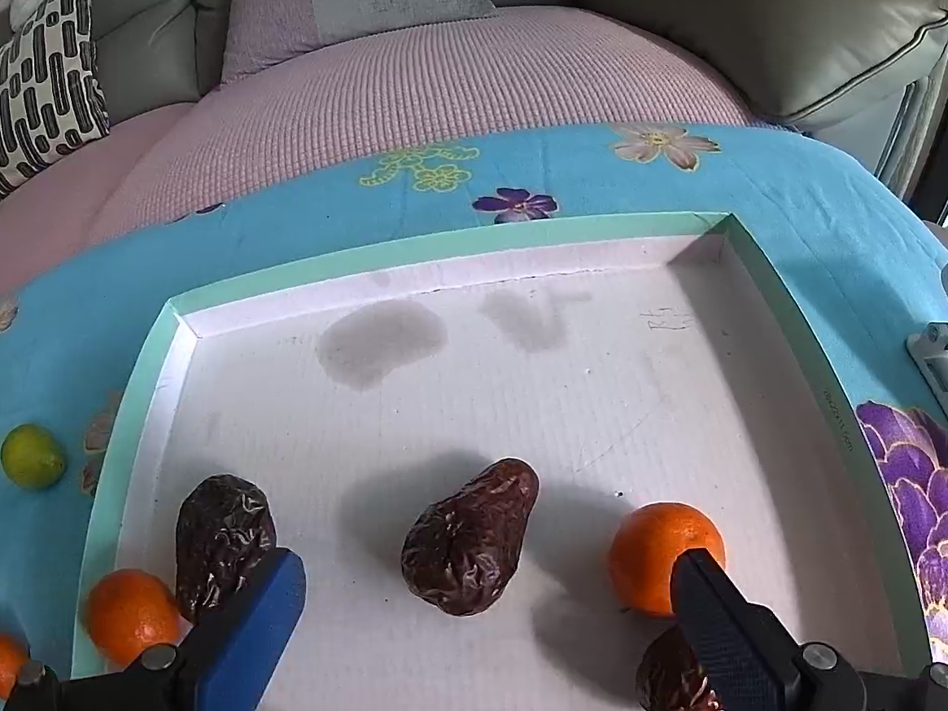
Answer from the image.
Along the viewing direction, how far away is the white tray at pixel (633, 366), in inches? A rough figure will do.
8 in.
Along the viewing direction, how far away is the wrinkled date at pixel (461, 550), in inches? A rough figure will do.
5 in.
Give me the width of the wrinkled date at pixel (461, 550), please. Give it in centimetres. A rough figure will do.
3 cm.
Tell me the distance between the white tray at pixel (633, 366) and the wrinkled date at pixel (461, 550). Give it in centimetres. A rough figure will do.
11 cm.
